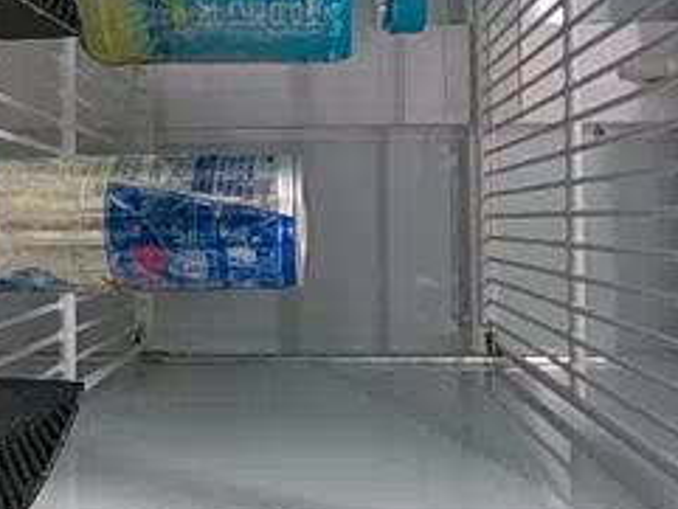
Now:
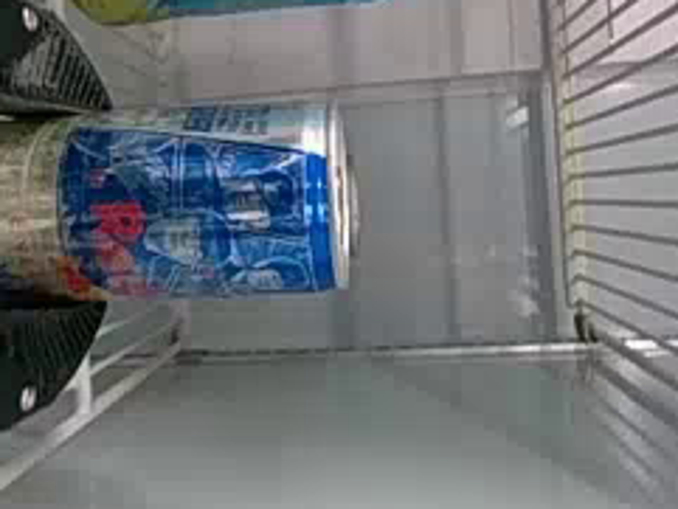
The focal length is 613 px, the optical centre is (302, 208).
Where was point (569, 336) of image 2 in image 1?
[480, 350]
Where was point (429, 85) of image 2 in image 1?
[374, 130]
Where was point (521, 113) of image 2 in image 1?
[451, 159]
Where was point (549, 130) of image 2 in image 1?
[473, 175]
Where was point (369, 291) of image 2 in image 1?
[313, 305]
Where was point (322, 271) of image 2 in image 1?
[287, 273]
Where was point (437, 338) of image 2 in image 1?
[369, 349]
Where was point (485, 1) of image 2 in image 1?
[424, 63]
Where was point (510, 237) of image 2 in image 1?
[436, 264]
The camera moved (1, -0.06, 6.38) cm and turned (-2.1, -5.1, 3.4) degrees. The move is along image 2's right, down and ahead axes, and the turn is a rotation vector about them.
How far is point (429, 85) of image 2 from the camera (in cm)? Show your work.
Same point in image 1: (374, 130)
Lens distortion: small
Corrected for the turn = (374, 130) rotated by (2.1, 5.1, -3.4) degrees = (425, 100)
Parallax in y = 100 − 85 = 15 px
Pixels from centre = 100 − 208 = -108 px
Depth = (focal length × move down − pixels from centre × move ahead) / parallax = (613 × (-0.06) − (-108) × 6.38) / 15 = (-36.78 − (-689.04)) / 15 = 652.26 / 15 = 43.5 cm
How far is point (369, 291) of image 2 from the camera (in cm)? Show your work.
Same point in image 1: (313, 305)
Lens distortion: small
Corrected for the turn = (313, 305) rotated by (2.1, 5.1, -3.4) degrees = (373, 280)
Parallax in y = 280 − 291 = -11 px
Pixels from centre = 280 − 208 = 72 px
Depth = (focal length × move down − pixels from centre × move ahead) / parallax = (613 × (-0.06) − 72 × 6.38) / (-11) = (-36.78 − 459.36) / (-11) = -496.14 / (-11) = 45.1 cm
